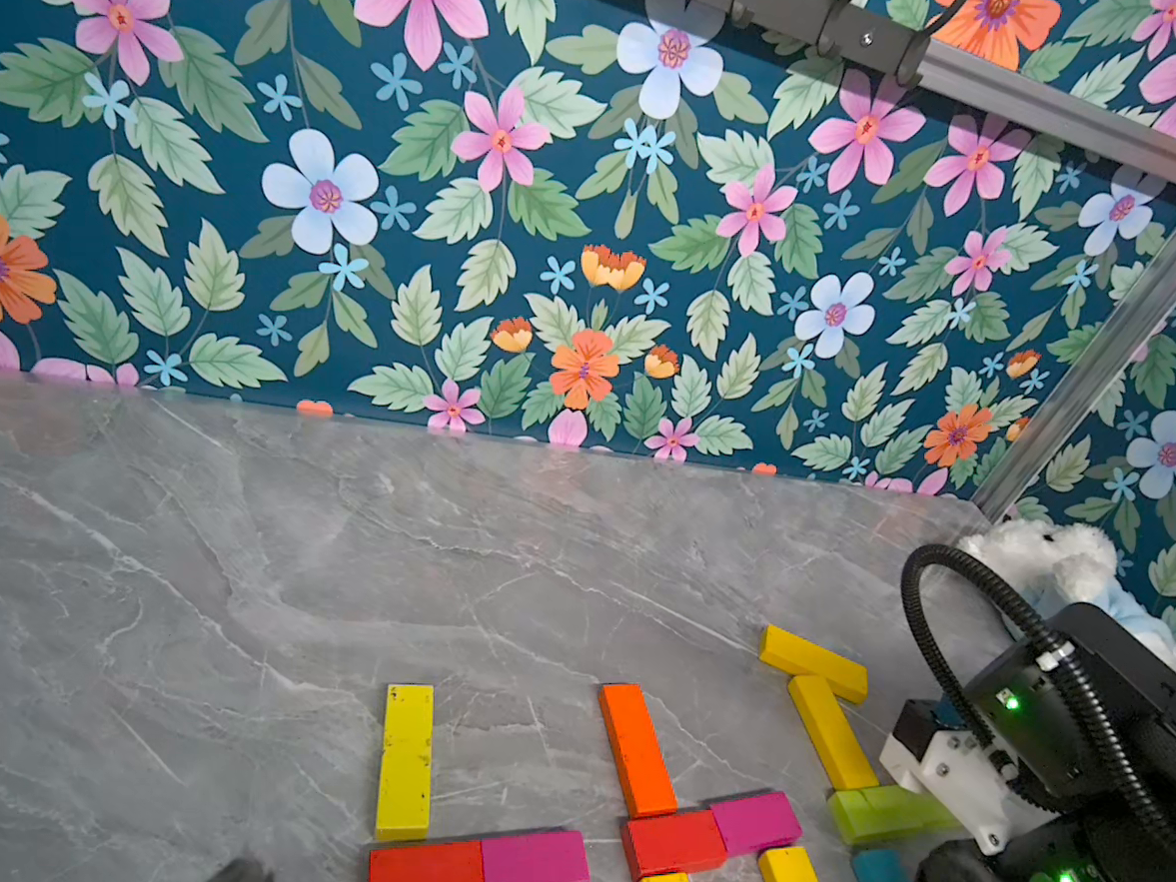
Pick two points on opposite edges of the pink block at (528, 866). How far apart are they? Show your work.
Physical size ~ 5.8 cm
Edge pixels: (484, 871), (587, 861)
Size in the image = sqrt((587 - 484)**2 + (871 - 861)**2) = 103 px
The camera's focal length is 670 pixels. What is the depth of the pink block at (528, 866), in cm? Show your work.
Distance = focal length * physical size / size in the image = 670 * 5.8 / 103 = 37.7 cm
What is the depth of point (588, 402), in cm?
70.1
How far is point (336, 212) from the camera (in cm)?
54.5
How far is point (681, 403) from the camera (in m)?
0.72
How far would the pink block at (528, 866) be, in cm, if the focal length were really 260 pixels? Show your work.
Distance = focal length * physical size / size in the image = 260 * 5.8 / 103 = 14.6 cm
